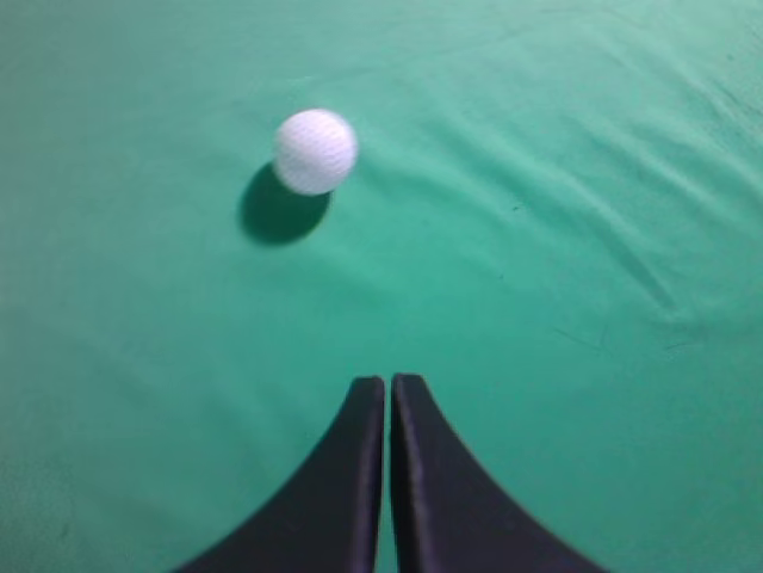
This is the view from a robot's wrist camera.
The fingertips would come level with the ball at pixel (x=316, y=142) after a forward move of 0.174m.
Measured sideways from the fingers, the position of the ball at pixel (x=316, y=142) is 0.034m to the left.
Seen from the wrist camera, the ball at pixel (x=316, y=142) sits off the gripper axis vertically, at 0.029m up.
